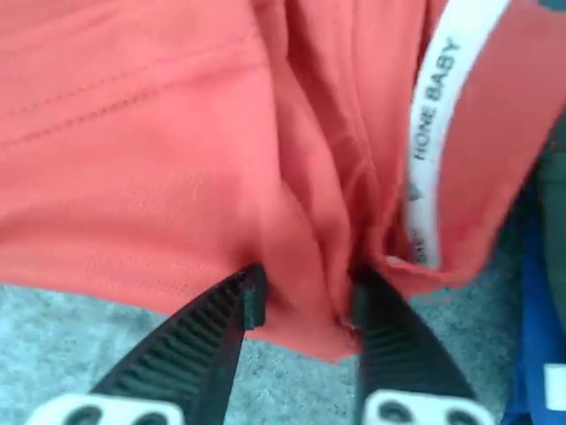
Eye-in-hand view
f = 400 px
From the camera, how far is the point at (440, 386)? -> 81 mm
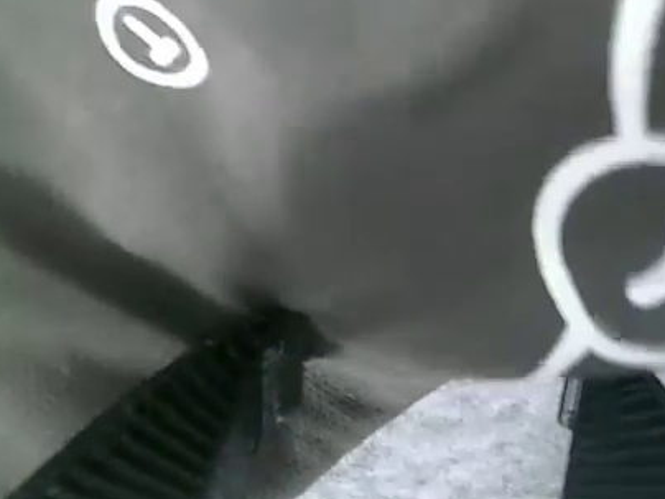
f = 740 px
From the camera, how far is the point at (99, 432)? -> 98 mm
